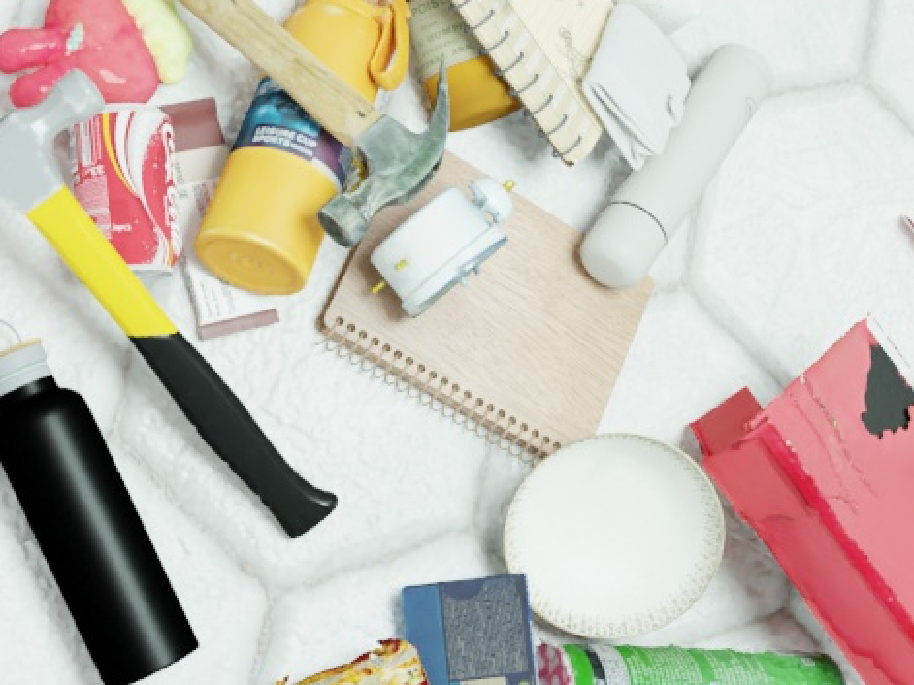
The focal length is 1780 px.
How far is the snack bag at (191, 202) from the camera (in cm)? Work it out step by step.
Opposite edges: (171, 104), (239, 333)
True size parallel to the image plane ≈ 15.6 cm
Size in the image = √((239 − 171)² + (333 − 104)²) = 239 px
Distance = focal length × true size ÷ size in the image = 1780 × 15.6 ÷ 239 = 116.2 cm
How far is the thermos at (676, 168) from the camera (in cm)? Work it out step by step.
Opposite edges: (758, 54), (597, 282)
True size parallel to the image plane ≈ 20.2 cm
Size in the image = √((758 − 597)² + (282 − 54)²) = 279 px
Distance = focal length × true size ÷ size in the image = 1780 × 20.2 ÷ 279 = 128.9 cm
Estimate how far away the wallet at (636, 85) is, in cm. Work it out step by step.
Opposite edges: (617, 3), (639, 168)
True size parallel to the image plane ≈ 11.8 cm
Size in the image = √((639 − 617)² + (168 − 3)²) = 166 px
Distance = focal length × true size ÷ size in the image = 1780 × 11.8 ÷ 166 = 126.5 cm
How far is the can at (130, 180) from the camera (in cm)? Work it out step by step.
Opposite edges: (136, 104), (144, 276)
True size parallel to the image plane ≈ 10.8 cm
Size in the image = √((144 − 136)² + (276 − 104)²) = 172 px
Distance = focal length × true size ÷ size in the image = 1780 × 10.8 ÷ 172 = 111.8 cm
